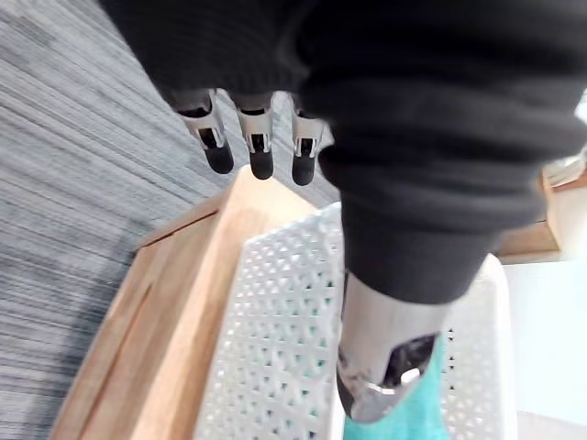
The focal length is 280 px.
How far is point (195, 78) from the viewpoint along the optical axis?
0.207ft

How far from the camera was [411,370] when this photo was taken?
78 mm

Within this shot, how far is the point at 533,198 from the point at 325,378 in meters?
0.089

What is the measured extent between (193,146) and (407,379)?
67.6 cm

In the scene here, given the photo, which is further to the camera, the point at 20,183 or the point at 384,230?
the point at 20,183

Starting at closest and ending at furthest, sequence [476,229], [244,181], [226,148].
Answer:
[476,229]
[226,148]
[244,181]

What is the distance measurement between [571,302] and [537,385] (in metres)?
0.348

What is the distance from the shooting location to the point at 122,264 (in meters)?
0.525

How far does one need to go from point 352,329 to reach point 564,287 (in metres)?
1.477

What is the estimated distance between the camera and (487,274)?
0.245m

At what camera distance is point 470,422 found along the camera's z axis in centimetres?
22.6

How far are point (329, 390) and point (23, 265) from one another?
22.16 inches

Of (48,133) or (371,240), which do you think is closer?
(371,240)

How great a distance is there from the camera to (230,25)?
4.7cm

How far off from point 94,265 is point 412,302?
0.587 meters

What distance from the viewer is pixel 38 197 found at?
0.464 metres

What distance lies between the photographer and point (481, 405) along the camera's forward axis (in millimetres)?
226

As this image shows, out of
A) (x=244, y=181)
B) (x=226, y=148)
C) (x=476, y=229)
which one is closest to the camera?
(x=476, y=229)

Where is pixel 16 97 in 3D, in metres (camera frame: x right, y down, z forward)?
(-0.484, -0.222, 0.466)

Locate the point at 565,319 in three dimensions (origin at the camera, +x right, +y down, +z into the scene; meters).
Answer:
(1.036, 0.358, 1.054)

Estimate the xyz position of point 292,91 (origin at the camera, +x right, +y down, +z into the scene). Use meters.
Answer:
(-0.002, -0.031, 0.062)

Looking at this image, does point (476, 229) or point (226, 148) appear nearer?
point (476, 229)

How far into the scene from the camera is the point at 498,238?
0.063m
